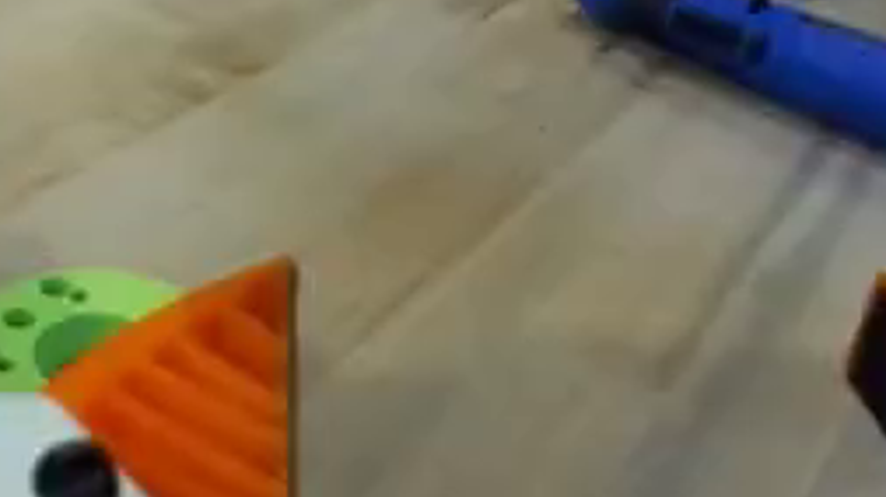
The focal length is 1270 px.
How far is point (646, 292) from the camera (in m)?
0.487
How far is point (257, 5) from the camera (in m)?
0.637
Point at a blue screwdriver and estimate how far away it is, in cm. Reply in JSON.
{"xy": [835, 75], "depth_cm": 59.6}
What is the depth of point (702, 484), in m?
0.407
